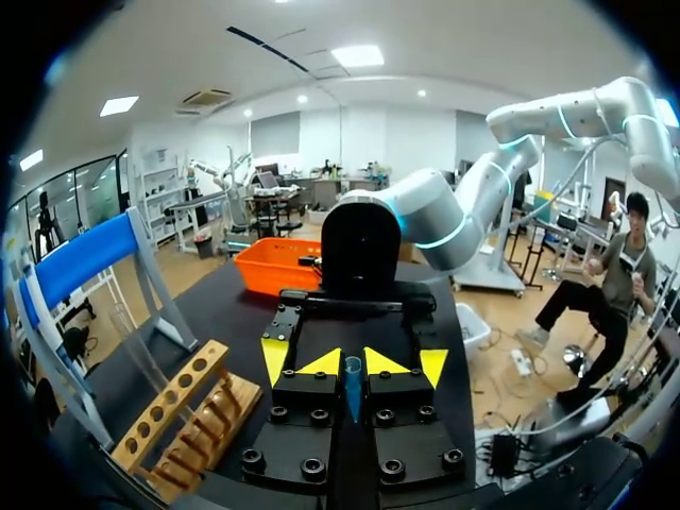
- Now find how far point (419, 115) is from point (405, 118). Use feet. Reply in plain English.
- I get 1.1 ft.
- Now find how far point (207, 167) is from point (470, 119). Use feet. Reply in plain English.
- I get 16.9 ft.
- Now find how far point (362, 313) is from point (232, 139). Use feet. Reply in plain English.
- I get 21.1 ft.
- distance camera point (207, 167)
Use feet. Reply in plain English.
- Looks like 7.1 ft.
